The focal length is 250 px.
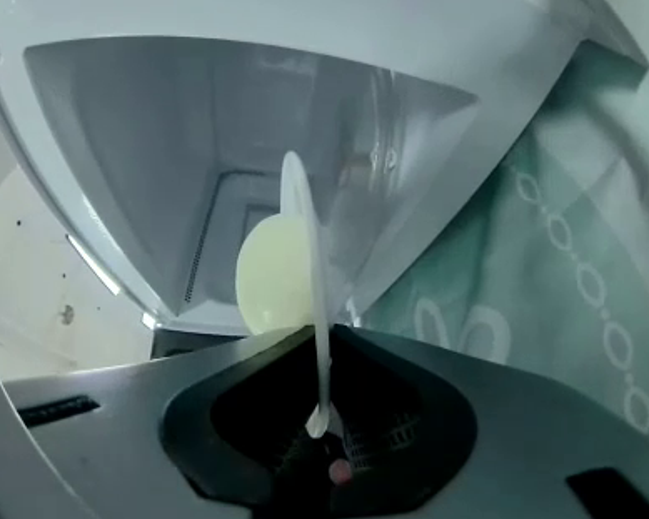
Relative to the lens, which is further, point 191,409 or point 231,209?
point 231,209

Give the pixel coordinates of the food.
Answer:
(267, 272)

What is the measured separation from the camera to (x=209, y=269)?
312mm

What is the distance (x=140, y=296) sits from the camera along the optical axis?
8.07 inches

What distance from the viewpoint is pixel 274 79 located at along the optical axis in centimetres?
25.8

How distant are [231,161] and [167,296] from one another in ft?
0.771

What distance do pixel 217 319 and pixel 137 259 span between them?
0.436 feet

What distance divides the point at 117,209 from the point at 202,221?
19.3 centimetres

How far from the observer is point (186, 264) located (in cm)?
28.3

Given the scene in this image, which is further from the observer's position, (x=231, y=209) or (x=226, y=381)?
(x=231, y=209)

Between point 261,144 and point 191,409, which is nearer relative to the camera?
point 191,409

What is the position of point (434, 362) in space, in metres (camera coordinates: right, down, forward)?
(0.035, 0.034, 0.078)

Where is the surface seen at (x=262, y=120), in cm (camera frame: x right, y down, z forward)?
(-8.9, -18.9, 31.1)

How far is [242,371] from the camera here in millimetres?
76

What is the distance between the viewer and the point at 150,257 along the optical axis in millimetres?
195

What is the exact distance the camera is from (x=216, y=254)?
0.326m

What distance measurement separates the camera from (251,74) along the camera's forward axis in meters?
0.248

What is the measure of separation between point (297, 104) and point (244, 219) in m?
0.183

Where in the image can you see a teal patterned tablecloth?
(606,272)
